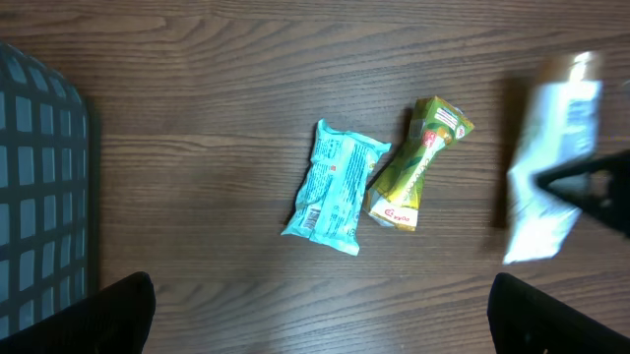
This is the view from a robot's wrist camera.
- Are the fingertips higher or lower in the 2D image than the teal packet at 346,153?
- The fingertips are lower in the 2D image.
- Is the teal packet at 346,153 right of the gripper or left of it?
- For the teal packet at 346,153, it's right.
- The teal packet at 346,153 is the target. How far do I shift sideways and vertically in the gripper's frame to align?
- The gripper should go 3.2 centimetres to the right and 4.9 centimetres down.
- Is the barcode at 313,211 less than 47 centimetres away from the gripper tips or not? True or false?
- true
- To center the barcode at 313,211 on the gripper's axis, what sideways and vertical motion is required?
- The in-plane displacement from the gripper axis to the barcode at 313,211 amounts to 0.2 centimetres to the left and 10.4 centimetres down.
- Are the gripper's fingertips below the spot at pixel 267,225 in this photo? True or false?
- True.
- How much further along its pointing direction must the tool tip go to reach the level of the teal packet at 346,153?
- Around 23.3 centimetres to go.
